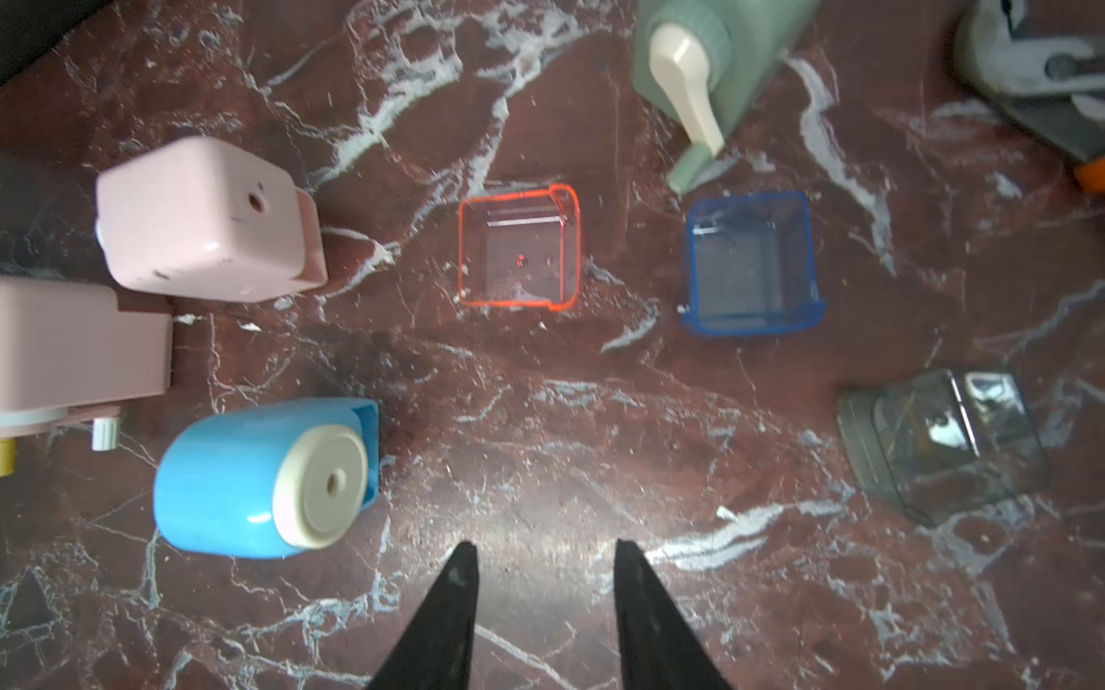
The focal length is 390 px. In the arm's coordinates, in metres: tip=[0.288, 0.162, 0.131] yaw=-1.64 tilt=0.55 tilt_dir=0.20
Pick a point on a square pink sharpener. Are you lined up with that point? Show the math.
Square pink sharpener: pixel (205, 221)
Where the gripper would land: (581, 453)
Offset right in the image ≈ -0.153 m
Offset up in the image ≈ 0.101 m
Image right, in the arm's axes = (cos(yaw), sin(yaw)) = (cos(-1.64), sin(-1.64)) = (-0.069, -0.998)
Image up, in the arm's axes = (-sin(yaw), cos(yaw)) = (0.998, -0.069)
Move = offset right · image right + offset up · image up = -0.153 · (-0.069, -0.998) + 0.101 · (0.998, -0.069) = (0.111, 0.146) m
Goal = tip + move = (0.288, 0.162) + (0.111, 0.146) = (0.399, 0.308) m
Length of the move = √(0.111² + 0.146²) = 0.183 m
Lined up (within 0.02 m)? 0.183 ≥ 0.02, so no
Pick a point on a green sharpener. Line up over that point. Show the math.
Green sharpener: pixel (706, 66)
Where the gripper would land: (581, 453)
Offset right in the image ≈ 0.052 m
Offset up in the image ≈ 0.148 m
Image right, in the arm's axes = (cos(yaw), sin(yaw)) = (cos(-1.64), sin(-1.64)) = (-0.069, -0.998)
Image up, in the arm's axes = (-sin(yaw), cos(yaw)) = (0.998, -0.069)
Move = offset right · image right + offset up · image up = 0.052 · (-0.069, -0.998) + 0.148 · (0.998, -0.069) = (0.144, -0.062) m
Goal = tip + move = (0.288, 0.162) + (0.144, -0.062) = (0.432, 0.100) m
Length of the move = √(0.144² + (-0.062)²) = 0.157 m
Lined up before moving (within 0.02 m)? 0.157 ≥ 0.02, so no
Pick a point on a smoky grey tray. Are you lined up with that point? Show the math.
Smoky grey tray: pixel (944, 444)
Where the gripper would land: (581, 453)
Offset right in the image ≈ 0.173 m
Offset up in the image ≈ 0.011 m
Image right, in the arm's axes = (cos(yaw), sin(yaw)) = (cos(-1.64), sin(-1.64)) = (-0.069, -0.998)
Image up, in the arm's axes = (-sin(yaw), cos(yaw)) = (0.998, -0.069)
Move = offset right · image right + offset up · image up = 0.173 · (-0.069, -0.998) + 0.011 · (0.998, -0.069) = (-0.001, -0.173) m
Goal = tip + move = (0.288, 0.162) + (-0.001, -0.173) = (0.287, -0.011) m
Length of the move = √((-0.001)² + (-0.173)²) = 0.173 m
Lined up (within 0.02 m)? 0.173 ≥ 0.02, so no
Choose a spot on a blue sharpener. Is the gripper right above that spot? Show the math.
Blue sharpener: pixel (264, 477)
Where the gripper would land: (581, 453)
Offset right in the image ≈ -0.119 m
Offset up in the image ≈ 0.003 m
Image right, in the arm's axes = (cos(yaw), sin(yaw)) = (cos(-1.64), sin(-1.64)) = (-0.069, -0.998)
Image up, in the arm's axes = (-sin(yaw), cos(yaw)) = (0.998, -0.069)
Move = offset right · image right + offset up · image up = -0.119 · (-0.069, -0.998) + 0.003 · (0.998, -0.069) = (0.011, 0.119) m
Goal = tip + move = (0.288, 0.162) + (0.011, 0.119) = (0.299, 0.281) m
Length of the move = √(0.011² + 0.119²) = 0.120 m
Lined up (within 0.02 m)? 0.120 ≥ 0.02, so no
